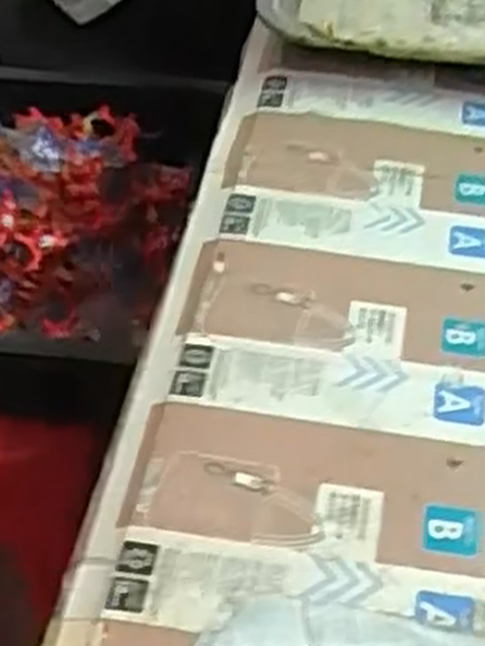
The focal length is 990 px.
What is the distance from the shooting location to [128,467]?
0.37m

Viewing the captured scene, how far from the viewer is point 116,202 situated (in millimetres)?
785

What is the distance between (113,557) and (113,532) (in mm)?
11

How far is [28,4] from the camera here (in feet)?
3.76

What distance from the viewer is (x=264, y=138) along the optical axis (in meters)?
0.49

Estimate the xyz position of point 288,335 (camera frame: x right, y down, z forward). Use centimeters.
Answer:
(1.9, 0.6, 40.8)

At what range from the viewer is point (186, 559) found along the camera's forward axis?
1.094ft

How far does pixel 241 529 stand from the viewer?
34.2 centimetres

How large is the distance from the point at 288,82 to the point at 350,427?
0.23m

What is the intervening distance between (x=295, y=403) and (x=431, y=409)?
5.3 cm

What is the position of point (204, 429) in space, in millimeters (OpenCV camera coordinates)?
(-14, 41, 375)

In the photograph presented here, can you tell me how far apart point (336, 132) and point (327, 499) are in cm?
21.5

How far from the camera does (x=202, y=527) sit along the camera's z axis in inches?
13.49

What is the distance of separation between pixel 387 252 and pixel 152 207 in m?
0.37

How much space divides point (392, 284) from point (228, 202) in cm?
8.8

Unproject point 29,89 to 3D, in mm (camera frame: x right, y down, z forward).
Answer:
(-174, -187, 866)

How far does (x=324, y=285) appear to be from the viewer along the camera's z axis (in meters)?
0.43

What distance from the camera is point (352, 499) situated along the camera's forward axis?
1.150 ft
